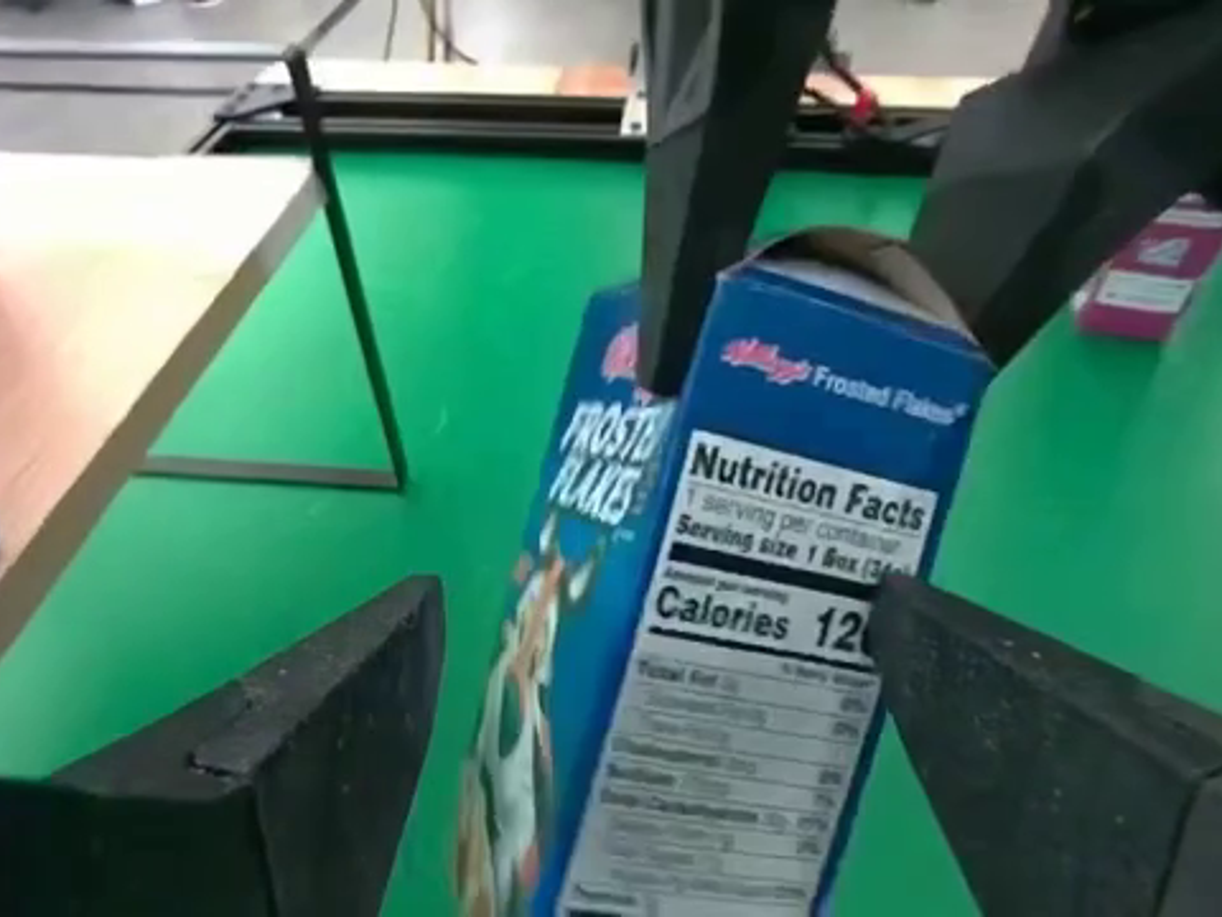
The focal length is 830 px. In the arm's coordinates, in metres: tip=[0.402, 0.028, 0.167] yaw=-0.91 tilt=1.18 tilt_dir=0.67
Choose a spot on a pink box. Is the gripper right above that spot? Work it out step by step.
Pink box: at (1131, 301)
Spot straight below the gripper: (664, 610)
Error right in the picture ≈ 0.252 m
Error up in the picture ≈ 0.284 m
Picture right, in the arm's axes = (cos(yaw), sin(yaw)) = (cos(-0.91), sin(-0.91)) = (0.614, -0.790)
Picture up, in the arm's axes = (-sin(yaw), cos(yaw)) = (0.790, 0.614)
Move = error right × picture right + error up × picture up = 0.252 × (0.614, -0.790) + 0.284 × (0.790, 0.614) = (0.379, -0.025) m
Goal = tip + move = (0.402, 0.028) + (0.379, -0.025) = (0.781, 0.003) m
Distance to move = √(0.379² + (-0.025)²) = 0.380 m
Lined up (within 0.02 m)? 0.380 ≥ 0.02, so no
